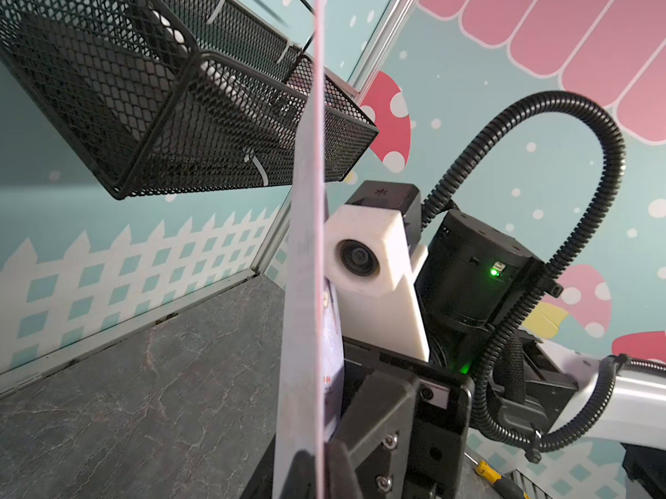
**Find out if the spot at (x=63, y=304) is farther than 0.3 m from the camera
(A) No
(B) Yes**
B

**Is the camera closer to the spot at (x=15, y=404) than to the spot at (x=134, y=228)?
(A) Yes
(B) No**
A

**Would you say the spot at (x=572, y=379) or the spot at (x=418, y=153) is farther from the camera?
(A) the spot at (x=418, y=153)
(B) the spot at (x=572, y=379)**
A

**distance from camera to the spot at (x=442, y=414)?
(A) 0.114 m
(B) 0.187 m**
B

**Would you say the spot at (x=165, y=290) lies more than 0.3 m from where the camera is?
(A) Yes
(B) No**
A

